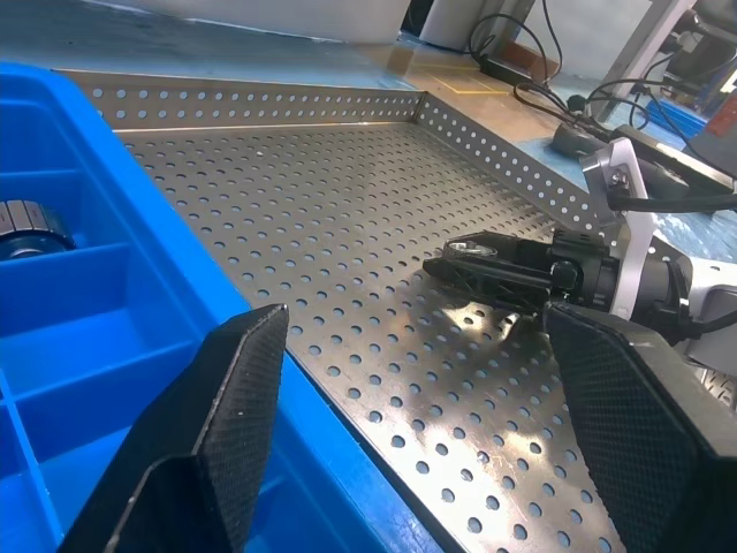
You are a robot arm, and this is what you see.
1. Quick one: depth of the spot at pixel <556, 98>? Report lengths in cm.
It's 96.0 centimeters away.
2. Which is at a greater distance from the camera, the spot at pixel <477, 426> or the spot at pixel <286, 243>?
The farther one is the spot at pixel <286, 243>.
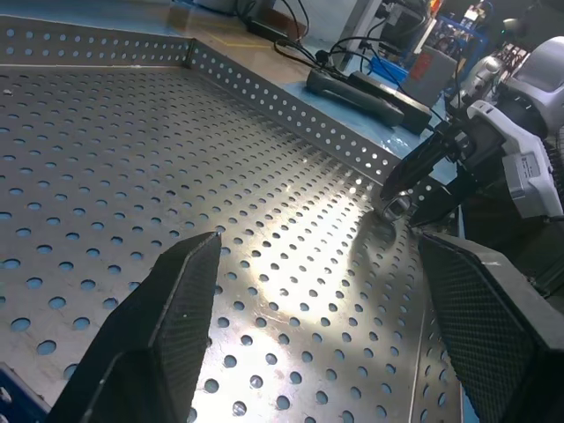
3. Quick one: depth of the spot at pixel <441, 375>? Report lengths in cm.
It's 18.3 centimeters away.
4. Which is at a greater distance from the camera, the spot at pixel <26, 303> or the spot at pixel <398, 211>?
The farther one is the spot at pixel <398, 211>.
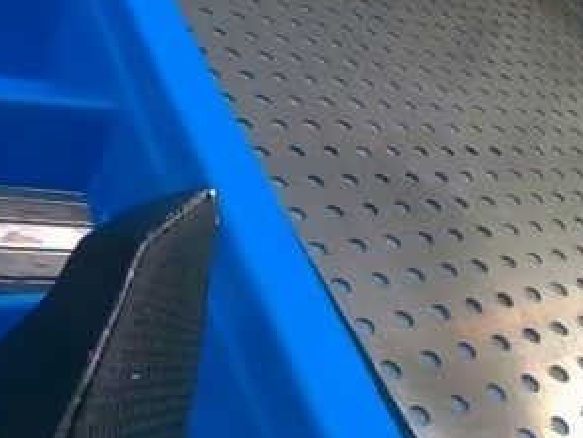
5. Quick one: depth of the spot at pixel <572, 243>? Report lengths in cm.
It's 30.0 centimeters away.
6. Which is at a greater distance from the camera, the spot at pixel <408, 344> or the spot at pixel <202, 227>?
The farther one is the spot at pixel <408, 344>.
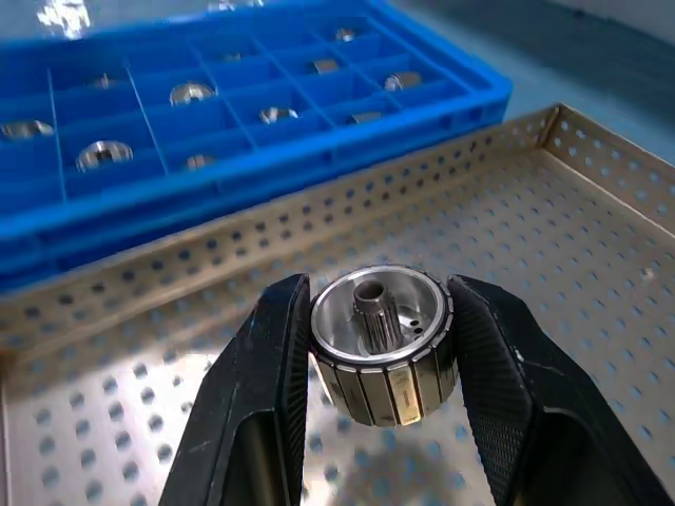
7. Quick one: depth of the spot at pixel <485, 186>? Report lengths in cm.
It's 30.1 centimeters away.
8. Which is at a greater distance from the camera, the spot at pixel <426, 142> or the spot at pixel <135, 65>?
The farther one is the spot at pixel <135, 65>.
